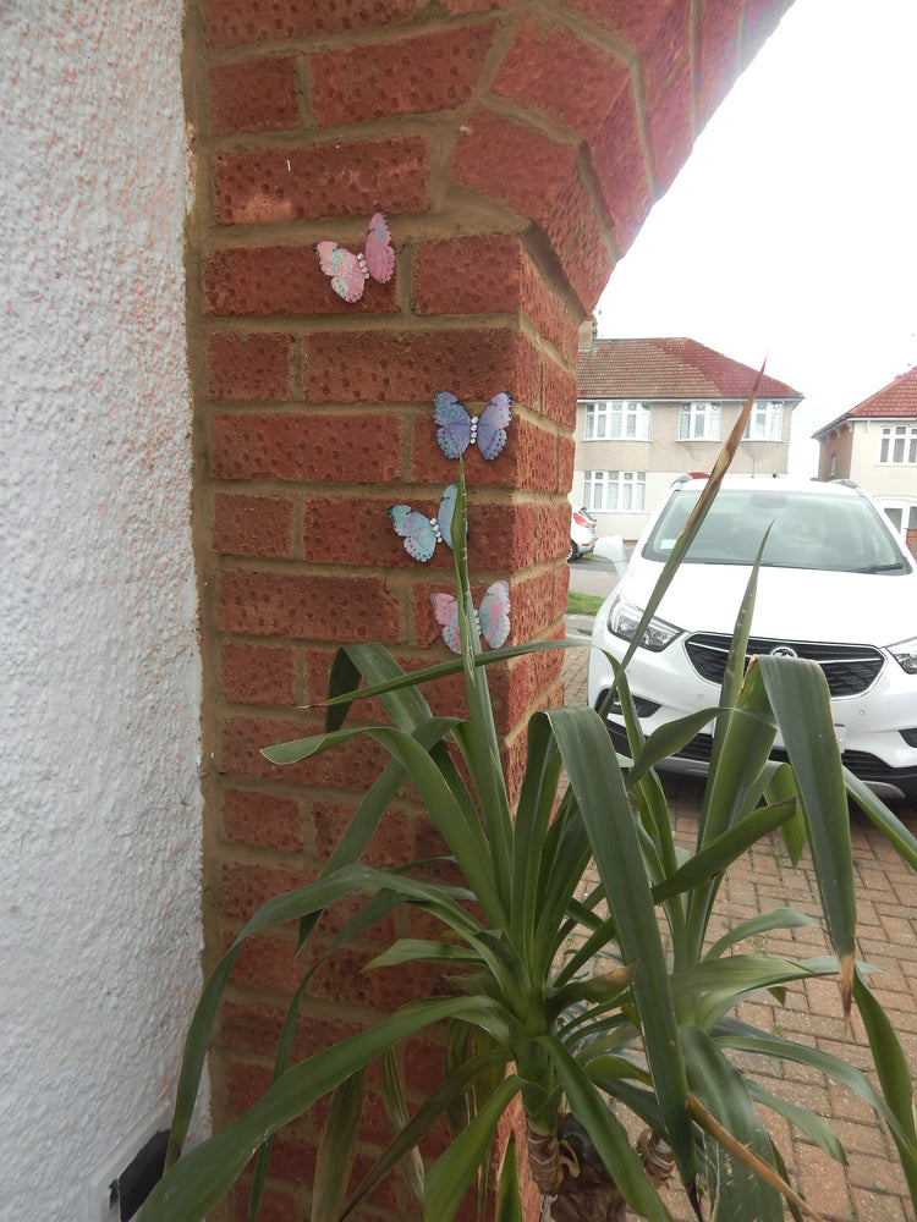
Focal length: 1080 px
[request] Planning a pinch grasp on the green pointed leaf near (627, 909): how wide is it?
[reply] Roughly 3.8 cm
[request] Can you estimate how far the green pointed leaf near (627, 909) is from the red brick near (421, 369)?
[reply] Roughly 55.5 cm
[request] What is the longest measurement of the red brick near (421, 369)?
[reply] Roughly 23.3 cm
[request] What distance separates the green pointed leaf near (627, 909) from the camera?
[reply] Roughly 99.3 cm
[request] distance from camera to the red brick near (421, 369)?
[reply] Roughly 107.3 cm
